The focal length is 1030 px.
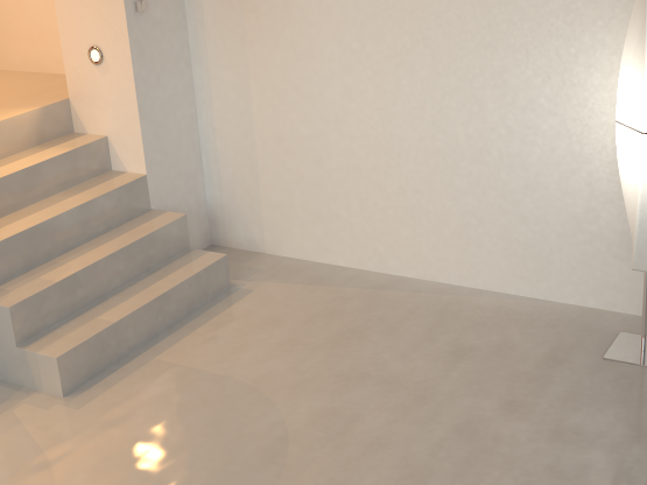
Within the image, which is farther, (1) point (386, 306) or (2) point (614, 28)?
(1) point (386, 306)

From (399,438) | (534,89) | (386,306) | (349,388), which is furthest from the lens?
(386,306)

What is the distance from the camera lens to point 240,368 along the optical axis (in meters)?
4.76

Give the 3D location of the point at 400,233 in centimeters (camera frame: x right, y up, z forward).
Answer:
(41, 5, 555)

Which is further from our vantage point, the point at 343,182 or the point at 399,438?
the point at 343,182

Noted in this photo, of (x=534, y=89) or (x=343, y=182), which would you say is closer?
(x=534, y=89)

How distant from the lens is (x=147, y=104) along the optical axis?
5.60 metres

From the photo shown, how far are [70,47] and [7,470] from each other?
2512 mm

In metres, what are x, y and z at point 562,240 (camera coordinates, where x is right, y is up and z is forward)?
(1.17, 0.01, 5.08)

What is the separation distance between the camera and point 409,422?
4.24 metres

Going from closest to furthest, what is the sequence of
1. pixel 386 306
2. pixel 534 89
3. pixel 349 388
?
1. pixel 349 388
2. pixel 534 89
3. pixel 386 306

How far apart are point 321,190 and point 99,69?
1376mm

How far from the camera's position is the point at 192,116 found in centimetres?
595

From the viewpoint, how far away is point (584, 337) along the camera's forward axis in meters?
4.84

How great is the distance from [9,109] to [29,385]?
5.56 feet

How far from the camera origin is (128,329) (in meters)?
4.94

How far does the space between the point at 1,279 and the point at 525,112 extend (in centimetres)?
261

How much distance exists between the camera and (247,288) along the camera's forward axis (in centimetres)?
562

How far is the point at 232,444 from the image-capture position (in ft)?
13.7

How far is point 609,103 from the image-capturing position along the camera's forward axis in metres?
4.73

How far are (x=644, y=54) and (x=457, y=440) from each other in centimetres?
169

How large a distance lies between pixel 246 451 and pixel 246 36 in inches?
97.3

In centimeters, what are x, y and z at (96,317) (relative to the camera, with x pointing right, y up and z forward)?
(-109, -36, 491)
